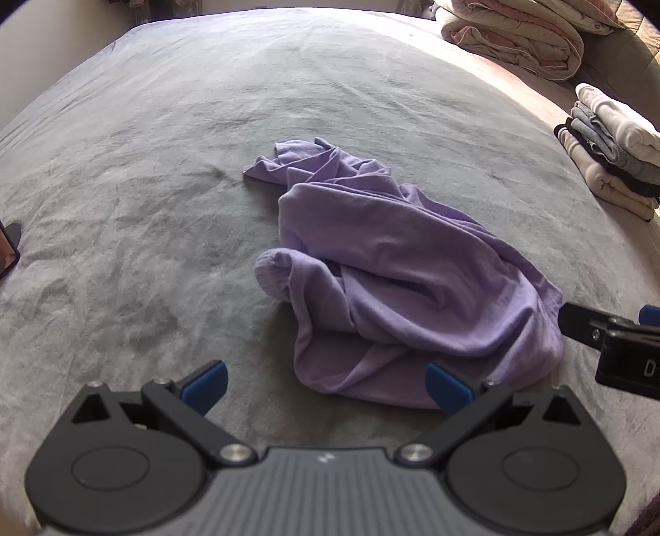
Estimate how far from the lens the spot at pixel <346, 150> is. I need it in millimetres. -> 306 millimetres
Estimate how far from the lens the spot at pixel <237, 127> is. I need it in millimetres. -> 328 millimetres
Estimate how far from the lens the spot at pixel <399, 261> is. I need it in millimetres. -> 191 millimetres
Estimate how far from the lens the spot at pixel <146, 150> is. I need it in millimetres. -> 306 millimetres
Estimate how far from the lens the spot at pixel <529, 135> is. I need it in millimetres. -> 374 millimetres
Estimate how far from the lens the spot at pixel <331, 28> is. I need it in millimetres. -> 653 millimetres
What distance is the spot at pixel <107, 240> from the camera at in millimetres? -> 232 millimetres
